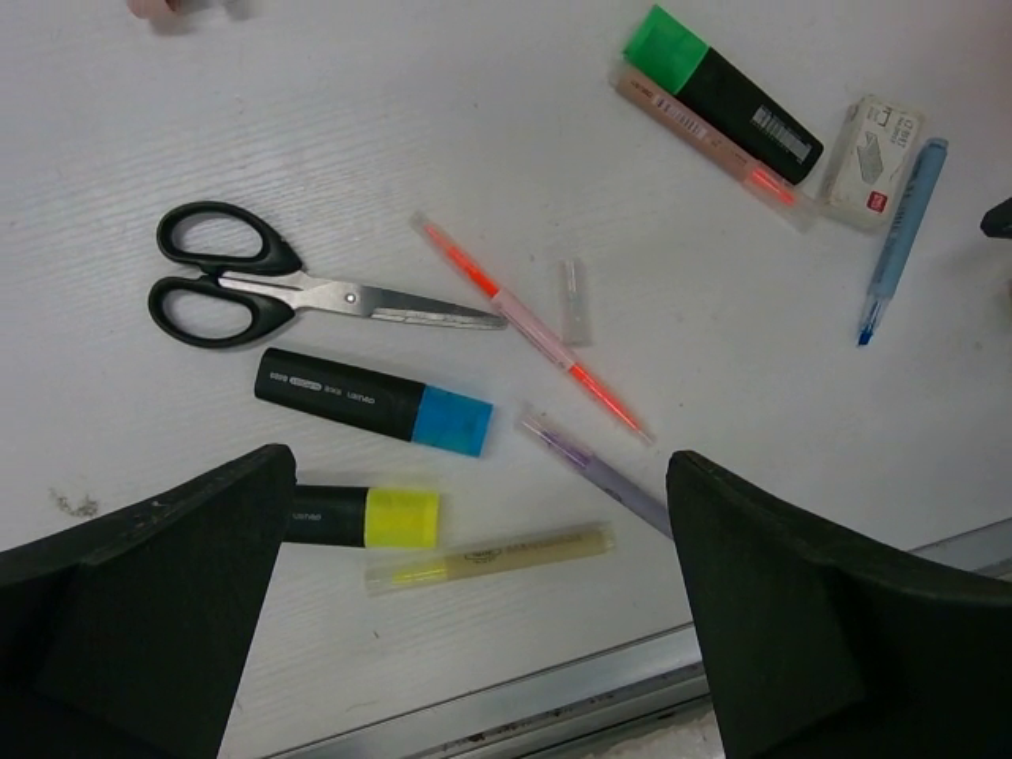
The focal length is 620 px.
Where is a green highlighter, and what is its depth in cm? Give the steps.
Pixel: (666, 51)
Edges: (638, 30), (815, 163)
Span in pixels = sqrt((815 - 638)**2 + (163 - 30)**2) = 221 px
True span ~ 10.2 cm
Depth = focal length * true span / span in pixels = 620 * 10.2 / 221 = 28.6 cm
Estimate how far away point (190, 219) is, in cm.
27.4
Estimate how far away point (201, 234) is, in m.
0.274
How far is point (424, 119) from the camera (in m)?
0.281
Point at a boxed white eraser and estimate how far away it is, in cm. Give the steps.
Pixel: (873, 154)
Edges: (849, 223), (892, 103)
Span in pixels = sqrt((892 - 849)**2 + (223 - 103)**2) = 127 px
True span ~ 5.7 cm
Depth = focal length * true span / span in pixels = 620 * 5.7 / 127 = 27.8 cm
